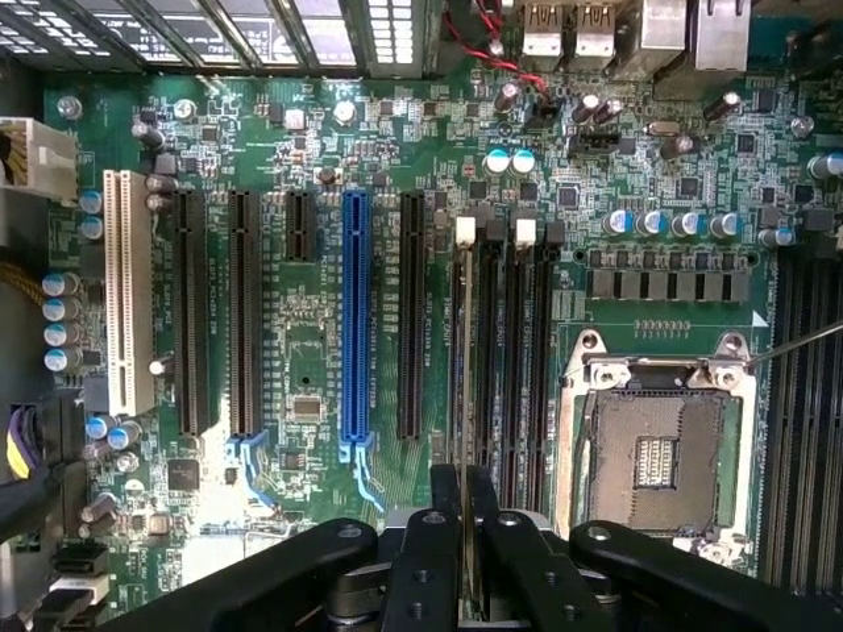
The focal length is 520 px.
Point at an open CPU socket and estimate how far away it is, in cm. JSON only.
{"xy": [656, 461], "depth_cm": 20.0}
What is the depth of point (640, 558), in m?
0.092
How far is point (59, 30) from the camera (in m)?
0.157
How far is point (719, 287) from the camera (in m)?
0.190
